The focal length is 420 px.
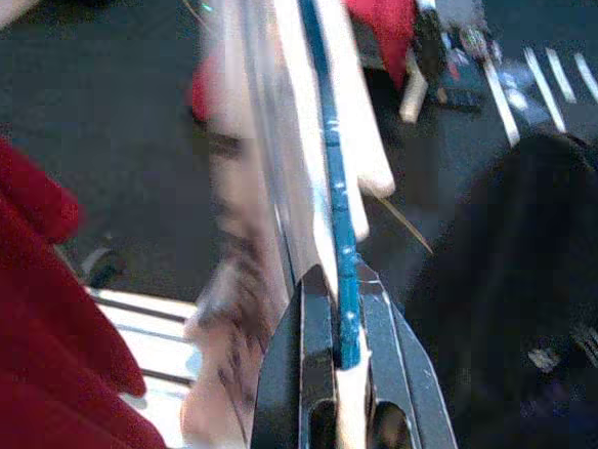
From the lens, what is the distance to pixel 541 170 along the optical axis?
0.273 m

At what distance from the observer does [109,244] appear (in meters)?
0.961

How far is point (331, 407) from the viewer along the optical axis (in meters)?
0.070

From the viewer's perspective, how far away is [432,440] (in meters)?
0.063

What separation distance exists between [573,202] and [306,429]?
0.847 feet

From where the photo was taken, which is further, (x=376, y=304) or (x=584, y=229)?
(x=584, y=229)

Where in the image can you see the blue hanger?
(335,210)

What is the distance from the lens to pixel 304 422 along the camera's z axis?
0.067 metres

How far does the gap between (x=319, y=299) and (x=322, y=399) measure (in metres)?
0.022

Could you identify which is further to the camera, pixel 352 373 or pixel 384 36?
pixel 384 36

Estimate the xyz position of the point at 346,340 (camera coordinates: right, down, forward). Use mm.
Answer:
(9, 21, 75)

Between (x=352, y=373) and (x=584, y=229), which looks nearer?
(x=352, y=373)

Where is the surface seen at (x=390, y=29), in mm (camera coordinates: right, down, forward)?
(219, -470, 982)

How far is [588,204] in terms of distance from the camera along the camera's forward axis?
0.246 m

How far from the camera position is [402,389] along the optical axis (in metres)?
0.069

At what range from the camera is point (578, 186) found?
0.250m
